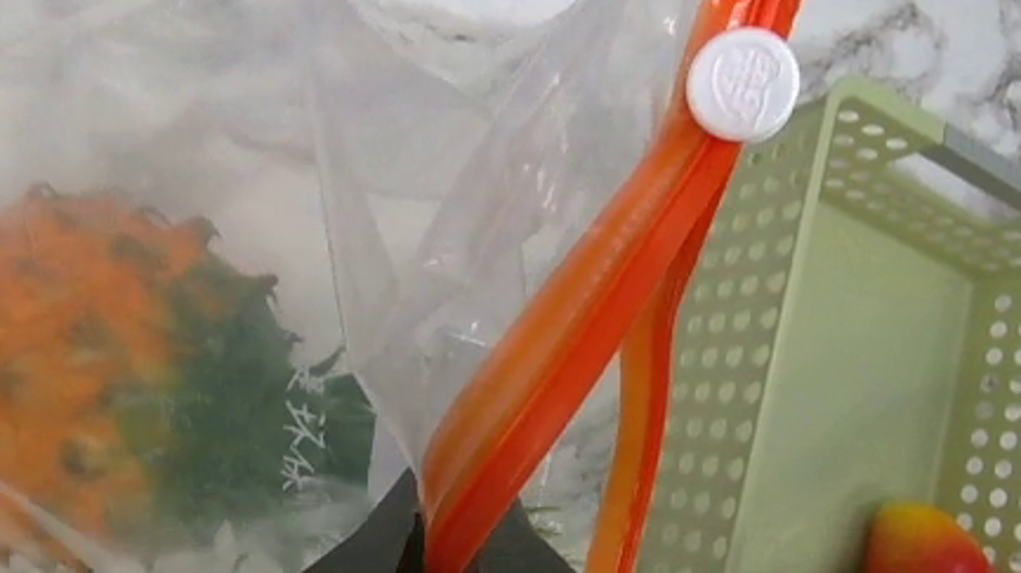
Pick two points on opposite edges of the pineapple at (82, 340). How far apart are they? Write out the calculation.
Real size ≈ 12.0 cm
Edge pixels: (32, 192), (154, 549)
Apparent size = √((154 − 32)² + (549 − 192)²) = 377 px
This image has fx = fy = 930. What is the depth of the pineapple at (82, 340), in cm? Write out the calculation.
Depth = focal length × real size ÷ apparent size = 930 × 12.0 ÷ 377 = 29.6 cm
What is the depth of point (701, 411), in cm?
37.0
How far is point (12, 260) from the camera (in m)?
0.28
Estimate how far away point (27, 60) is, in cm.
29.8
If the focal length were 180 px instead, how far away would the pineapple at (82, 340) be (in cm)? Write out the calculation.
Depth = focal length × real size ÷ apparent size = 180 × 12.0 ÷ 377 = 5.7 cm
